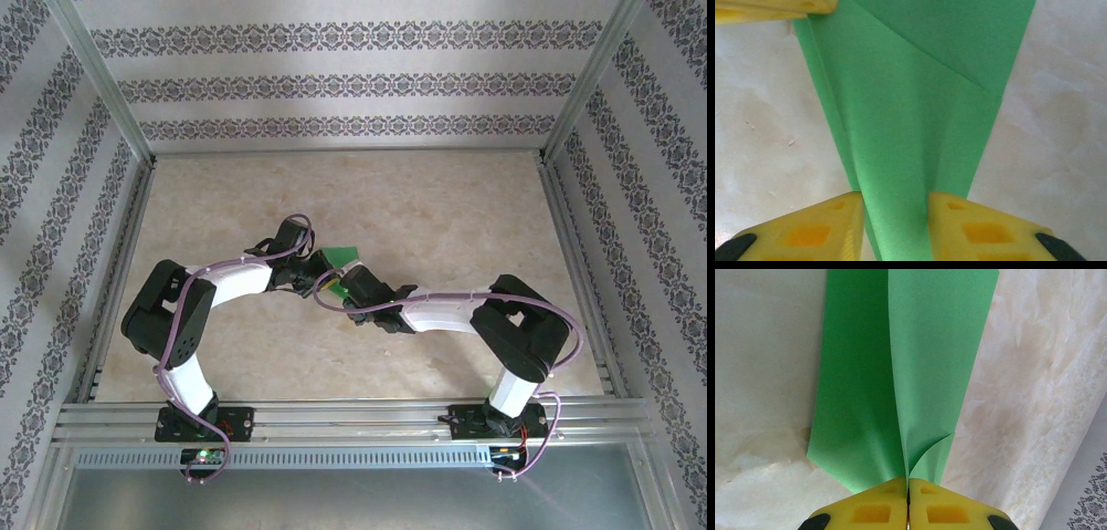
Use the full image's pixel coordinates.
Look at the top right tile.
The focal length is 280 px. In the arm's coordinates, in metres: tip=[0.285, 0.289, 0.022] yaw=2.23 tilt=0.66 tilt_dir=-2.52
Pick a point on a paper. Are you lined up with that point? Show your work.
Paper: pixel (923, 71)
Spot straight below the gripper: (896, 201)
Error right in the image ≈ 0.011 m
Error up in the image ≈ 0.051 m
Image right, in the arm's axes = (cos(yaw), sin(yaw)) = (cos(2.23), sin(2.23)) = (-0.612, 0.790)
Image up, in the arm's axes = (-sin(yaw), cos(yaw)) = (-0.790, -0.612)
Move = error right · image right + error up · image up = 0.011 · (-0.612, 0.790) + 0.051 · (-0.790, -0.612) = (-0.047, -0.023) m
Goal = tip + move = (0.285, 0.289) + (-0.047, -0.023) = (0.238, 0.266) m
Length of the move = √((-0.047)² + (-0.023)²) = 0.052 m
Lined up (within 0.02 m)? 0.052 ≥ 0.02, so no
